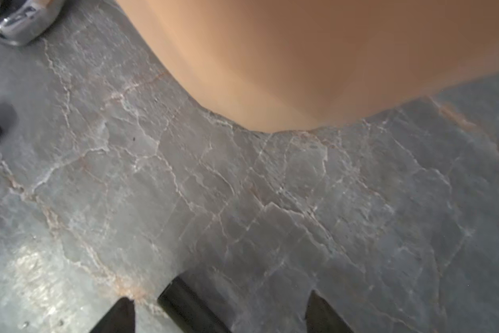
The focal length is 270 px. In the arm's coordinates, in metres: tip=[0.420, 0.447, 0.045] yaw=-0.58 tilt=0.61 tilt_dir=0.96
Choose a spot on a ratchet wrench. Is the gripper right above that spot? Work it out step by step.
Ratchet wrench: pixel (10, 11)
Where the gripper would land: (214, 286)
Gap right in the picture ~ -0.091 m
Gap up in the picture ~ 0.113 m
Picture right, in the arm's axes = (cos(yaw), sin(yaw)) = (cos(-0.58), sin(-0.58)) = (0.836, -0.548)
Picture up, in the arm's axes = (-sin(yaw), cos(yaw)) = (0.548, 0.836)
Move = gap right * picture right + gap up * picture up = -0.091 * (0.836, -0.548) + 0.113 * (0.548, 0.836) = (-0.014, 0.144) m
Goal = tip + move = (0.420, 0.447) + (-0.014, 0.144) = (0.406, 0.591) m
Distance to move = sqrt((-0.014)**2 + 0.144**2) = 0.145 m
Lined up (within 0.02 m)? 0.145 >= 0.02, so no
